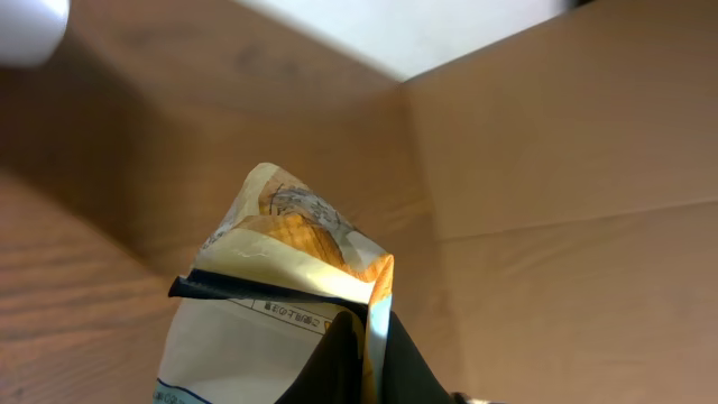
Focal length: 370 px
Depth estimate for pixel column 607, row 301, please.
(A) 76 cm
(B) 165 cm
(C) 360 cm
(A)
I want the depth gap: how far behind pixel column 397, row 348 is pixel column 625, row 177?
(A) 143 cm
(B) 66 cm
(B)
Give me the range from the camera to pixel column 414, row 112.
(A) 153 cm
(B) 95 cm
(B)
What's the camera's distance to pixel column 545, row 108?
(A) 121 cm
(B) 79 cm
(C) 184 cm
(B)
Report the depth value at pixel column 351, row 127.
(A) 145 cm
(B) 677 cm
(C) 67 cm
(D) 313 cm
(C)
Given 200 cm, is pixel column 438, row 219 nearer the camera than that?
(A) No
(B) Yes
(B)
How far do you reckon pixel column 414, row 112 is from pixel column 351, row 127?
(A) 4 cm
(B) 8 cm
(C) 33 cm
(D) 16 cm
(C)
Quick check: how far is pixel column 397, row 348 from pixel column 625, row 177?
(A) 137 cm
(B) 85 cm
(B)
